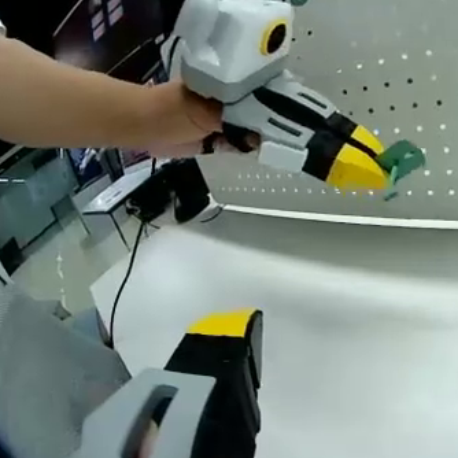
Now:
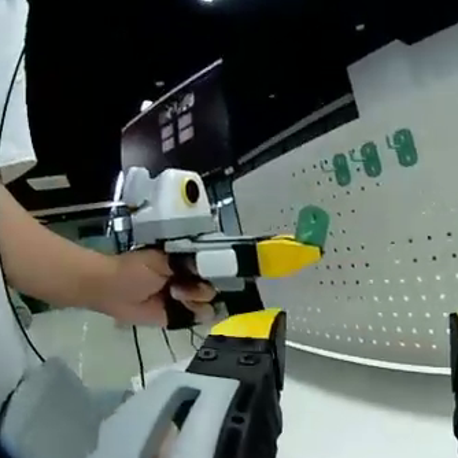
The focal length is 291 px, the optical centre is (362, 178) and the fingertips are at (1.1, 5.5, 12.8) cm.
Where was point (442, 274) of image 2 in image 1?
[401, 127]
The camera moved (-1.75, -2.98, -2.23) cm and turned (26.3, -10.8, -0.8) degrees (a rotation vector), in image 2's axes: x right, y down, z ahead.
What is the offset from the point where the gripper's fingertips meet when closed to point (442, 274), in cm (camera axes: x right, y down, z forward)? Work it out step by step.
In image 1: (401, 127)
Lens distortion: too large to triangulate
Depth by eye ≈ 32.6 cm
Right of the camera ≈ 9.6 cm
Down from the camera ≈ 11.6 cm
Offset = (right, down, depth) − fingertips = (9.6, 11.6, 32.6) − (1.1, 5.5, 12.8) = (8.5, 6.1, 19.8) cm
Between the fingers? no
